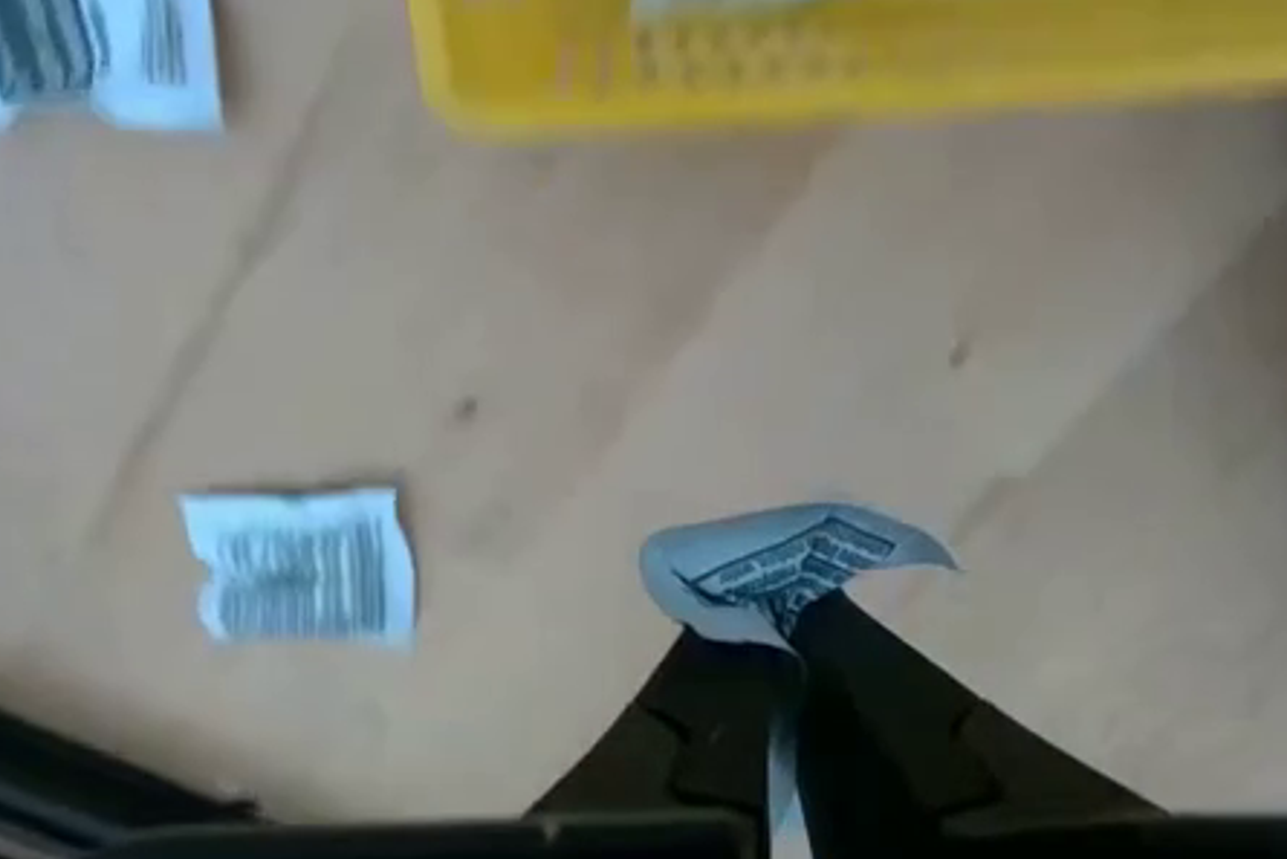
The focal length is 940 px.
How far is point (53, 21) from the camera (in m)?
0.174
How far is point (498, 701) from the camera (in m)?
0.259
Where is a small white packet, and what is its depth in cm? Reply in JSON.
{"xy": [56, 10], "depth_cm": 17.4}
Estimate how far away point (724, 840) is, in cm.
3.5
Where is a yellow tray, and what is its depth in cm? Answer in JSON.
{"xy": [1129, 27], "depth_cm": 16.3}
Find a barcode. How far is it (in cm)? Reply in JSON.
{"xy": [302, 577], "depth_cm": 22.9}
